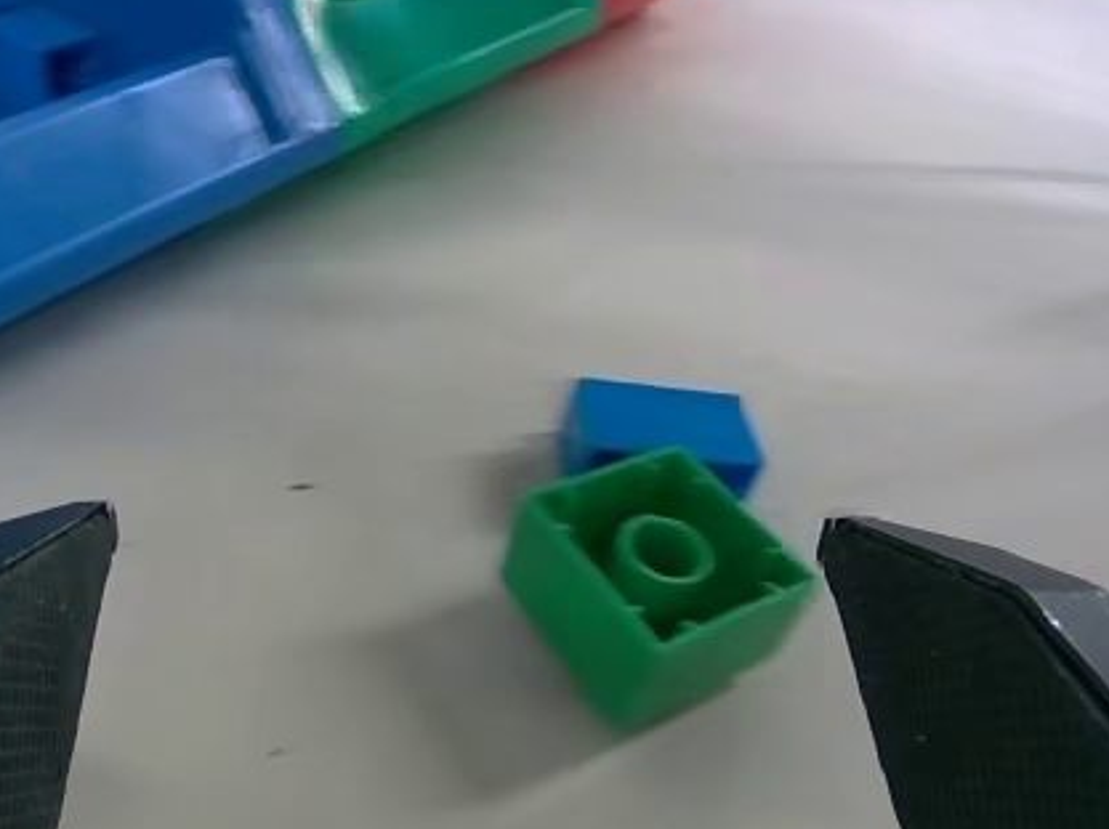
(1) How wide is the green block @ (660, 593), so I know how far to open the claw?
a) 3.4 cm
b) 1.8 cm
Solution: a
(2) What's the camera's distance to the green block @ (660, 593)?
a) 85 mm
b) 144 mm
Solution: b
